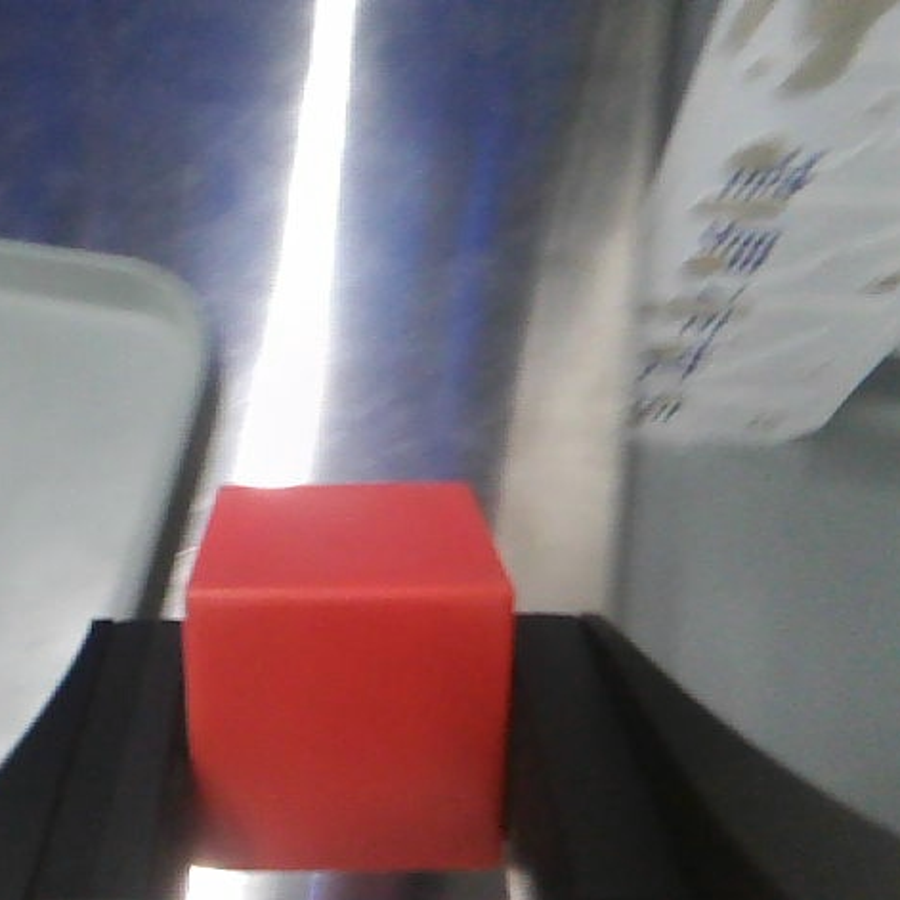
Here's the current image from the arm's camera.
Q: What is the distance between the camera and the red block?
A: 100 mm
Q: Give the depth of the white printed sheet relative to the camera.
A: 787 mm
Q: Tell me if the red block would slide into a 10 mm opening without touching the sides.
A: no
